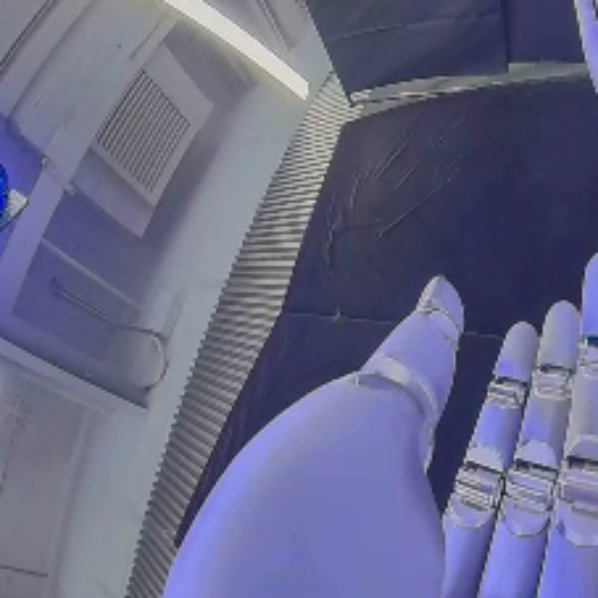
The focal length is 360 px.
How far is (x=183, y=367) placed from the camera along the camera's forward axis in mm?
1683

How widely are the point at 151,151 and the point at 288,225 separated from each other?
3.638ft

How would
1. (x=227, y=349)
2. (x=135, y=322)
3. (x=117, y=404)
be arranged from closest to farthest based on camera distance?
(x=227, y=349) < (x=117, y=404) < (x=135, y=322)

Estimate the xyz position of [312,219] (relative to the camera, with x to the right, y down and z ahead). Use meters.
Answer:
(0.043, -0.233, 1.333)

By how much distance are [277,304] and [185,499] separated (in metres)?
0.666

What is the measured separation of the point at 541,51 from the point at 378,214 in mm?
663

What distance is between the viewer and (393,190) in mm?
1084

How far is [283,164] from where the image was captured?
170.7 cm

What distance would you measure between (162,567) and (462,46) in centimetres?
175.1

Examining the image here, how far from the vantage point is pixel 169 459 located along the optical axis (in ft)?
4.673

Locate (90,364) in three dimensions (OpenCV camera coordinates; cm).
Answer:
(-110.0, 21.6, 176.4)

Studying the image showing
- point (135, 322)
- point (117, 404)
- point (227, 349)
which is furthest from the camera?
point (135, 322)

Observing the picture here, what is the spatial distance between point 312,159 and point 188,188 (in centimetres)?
107.3

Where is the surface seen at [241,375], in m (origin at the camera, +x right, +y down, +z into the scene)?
(-0.210, 0.209, 1.278)

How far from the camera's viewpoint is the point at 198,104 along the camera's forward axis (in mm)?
2246

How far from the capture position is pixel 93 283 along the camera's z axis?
185.8 centimetres

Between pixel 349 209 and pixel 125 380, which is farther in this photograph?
pixel 125 380

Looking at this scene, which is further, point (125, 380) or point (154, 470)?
point (125, 380)

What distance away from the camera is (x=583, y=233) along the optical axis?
613 mm

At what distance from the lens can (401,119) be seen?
121.4cm

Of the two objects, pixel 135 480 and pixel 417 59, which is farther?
pixel 135 480

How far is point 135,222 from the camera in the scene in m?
2.052

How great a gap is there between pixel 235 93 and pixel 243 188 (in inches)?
36.19
